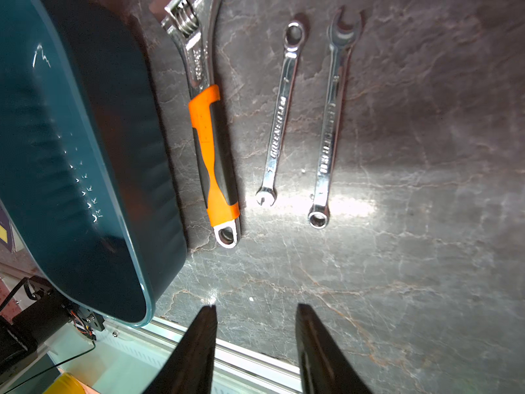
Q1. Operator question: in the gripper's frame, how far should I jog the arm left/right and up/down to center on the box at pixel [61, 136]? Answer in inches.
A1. Left by 8.1 in, up by 1.3 in

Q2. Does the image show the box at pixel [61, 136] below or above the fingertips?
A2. Above

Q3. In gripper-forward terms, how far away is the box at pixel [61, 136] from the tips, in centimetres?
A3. 17.1 cm

